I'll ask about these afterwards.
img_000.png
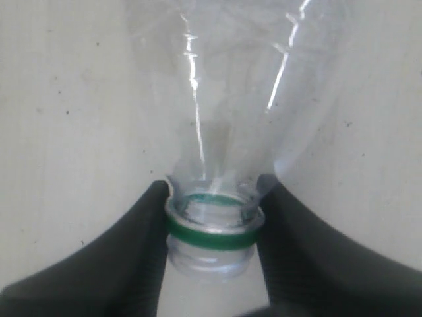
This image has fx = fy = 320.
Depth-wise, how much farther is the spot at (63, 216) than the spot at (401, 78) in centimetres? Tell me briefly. The spot at (63, 216) sits 4.0cm further back.
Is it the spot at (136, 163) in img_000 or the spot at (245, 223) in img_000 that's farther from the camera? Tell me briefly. It's the spot at (136, 163) in img_000.
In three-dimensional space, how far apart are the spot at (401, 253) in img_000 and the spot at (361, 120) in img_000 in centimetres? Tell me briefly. Around 5.4cm, point to point.
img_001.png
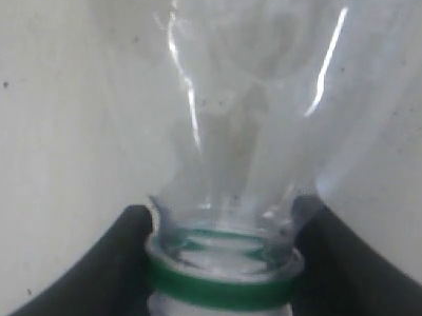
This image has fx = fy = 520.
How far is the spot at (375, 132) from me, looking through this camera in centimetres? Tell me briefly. That's 12.9cm.
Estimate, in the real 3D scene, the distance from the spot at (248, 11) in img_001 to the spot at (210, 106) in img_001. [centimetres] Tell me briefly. Best guess: 2.6cm.
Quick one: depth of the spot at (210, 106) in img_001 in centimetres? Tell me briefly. Close to 13.7cm.
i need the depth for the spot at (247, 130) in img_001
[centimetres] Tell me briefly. The spot at (247, 130) in img_001 sits about 13.6cm away.
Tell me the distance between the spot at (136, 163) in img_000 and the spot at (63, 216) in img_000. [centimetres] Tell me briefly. About 4.8cm.
